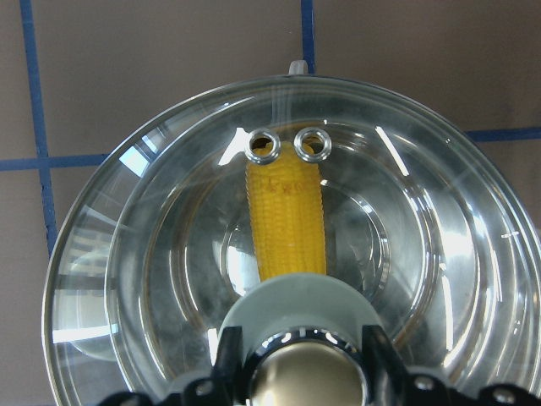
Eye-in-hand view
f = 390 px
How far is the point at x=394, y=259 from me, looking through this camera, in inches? About 11.4 inches.
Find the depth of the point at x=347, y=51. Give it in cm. 33.0 centimeters or so.
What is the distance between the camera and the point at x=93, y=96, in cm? About 33.9 centimeters from the camera.
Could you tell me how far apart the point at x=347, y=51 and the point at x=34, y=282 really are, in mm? Approximately 351 millimeters.
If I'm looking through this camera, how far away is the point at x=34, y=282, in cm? About 36.2 centimeters.
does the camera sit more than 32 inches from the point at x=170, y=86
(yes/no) no
